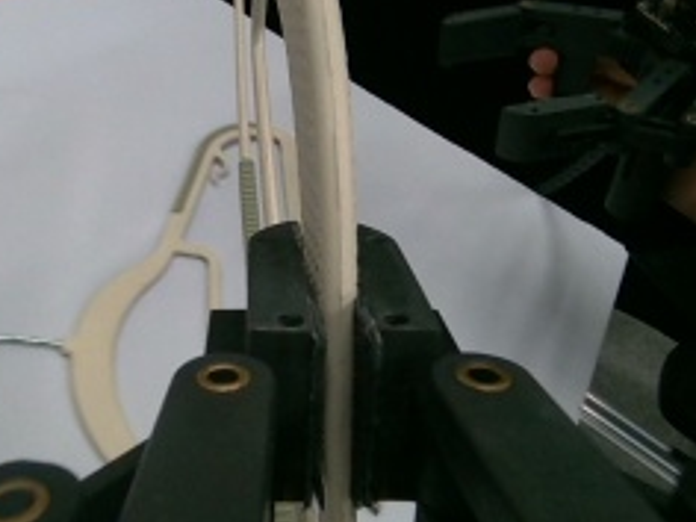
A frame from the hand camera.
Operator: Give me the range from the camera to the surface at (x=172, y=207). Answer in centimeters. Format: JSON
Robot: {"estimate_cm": 36.8}
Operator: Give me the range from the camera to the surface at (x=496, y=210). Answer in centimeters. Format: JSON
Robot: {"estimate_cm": 50.7}
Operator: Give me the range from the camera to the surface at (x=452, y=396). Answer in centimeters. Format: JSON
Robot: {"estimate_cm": 7.2}
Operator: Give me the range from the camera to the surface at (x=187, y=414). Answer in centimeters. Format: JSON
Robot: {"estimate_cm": 6.5}
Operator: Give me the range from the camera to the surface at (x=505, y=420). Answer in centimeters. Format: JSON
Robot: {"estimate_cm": 6.9}
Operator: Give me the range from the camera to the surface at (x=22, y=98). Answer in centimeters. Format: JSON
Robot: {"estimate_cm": 38.0}
